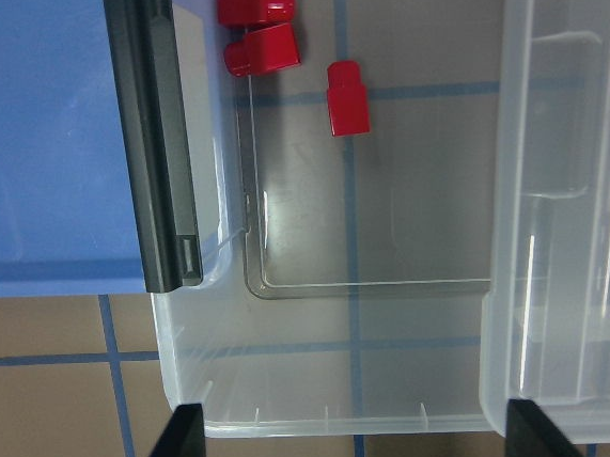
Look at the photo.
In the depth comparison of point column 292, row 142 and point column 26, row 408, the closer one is point column 292, row 142.
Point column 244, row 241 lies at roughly 45 centimeters from the camera.
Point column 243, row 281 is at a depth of 46 centimeters.
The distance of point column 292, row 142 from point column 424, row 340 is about 23 centimeters.
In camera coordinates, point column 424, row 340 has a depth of 47 centimeters.
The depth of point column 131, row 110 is 26 centimeters.
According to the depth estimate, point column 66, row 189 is 45 centimeters from the camera.
